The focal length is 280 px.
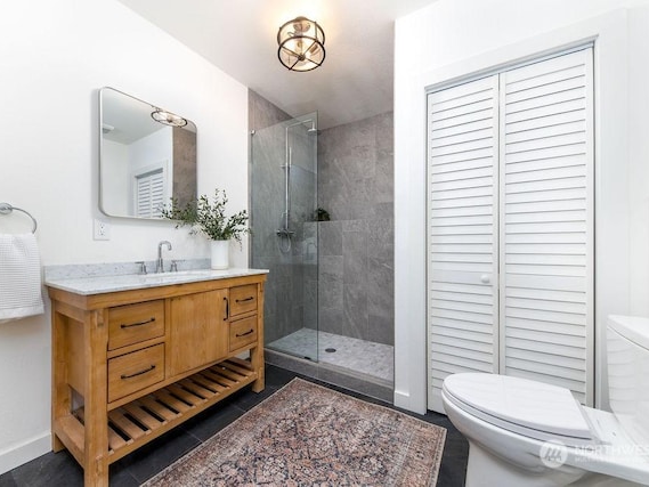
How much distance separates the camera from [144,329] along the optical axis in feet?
4.10

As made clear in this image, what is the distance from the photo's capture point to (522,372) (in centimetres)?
147

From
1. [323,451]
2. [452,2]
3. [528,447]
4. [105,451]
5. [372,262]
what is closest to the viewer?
[528,447]

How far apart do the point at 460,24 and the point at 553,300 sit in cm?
158

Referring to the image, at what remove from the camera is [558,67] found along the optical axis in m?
1.40

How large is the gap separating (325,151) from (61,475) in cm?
324

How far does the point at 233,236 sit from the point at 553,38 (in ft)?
7.35

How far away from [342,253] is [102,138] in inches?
85.3

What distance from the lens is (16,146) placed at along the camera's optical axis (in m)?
1.22

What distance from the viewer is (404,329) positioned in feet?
5.73

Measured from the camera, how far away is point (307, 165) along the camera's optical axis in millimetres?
2623

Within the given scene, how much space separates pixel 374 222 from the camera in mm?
2793

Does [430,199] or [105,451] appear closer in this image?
[105,451]

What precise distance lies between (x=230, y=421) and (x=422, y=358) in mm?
1186

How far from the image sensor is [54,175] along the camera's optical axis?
133cm

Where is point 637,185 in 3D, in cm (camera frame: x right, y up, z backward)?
(133, 25, -123)

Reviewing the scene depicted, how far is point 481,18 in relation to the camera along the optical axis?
154 cm

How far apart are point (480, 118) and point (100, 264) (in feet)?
7.49

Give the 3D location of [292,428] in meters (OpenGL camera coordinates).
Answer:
(-0.18, -1.01, -1.50)

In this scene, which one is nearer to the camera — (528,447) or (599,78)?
(528,447)

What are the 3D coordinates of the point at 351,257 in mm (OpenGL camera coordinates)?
(279, -145, -2907)

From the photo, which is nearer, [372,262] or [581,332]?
[581,332]

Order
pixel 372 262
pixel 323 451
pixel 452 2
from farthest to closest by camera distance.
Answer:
pixel 372 262 > pixel 452 2 > pixel 323 451
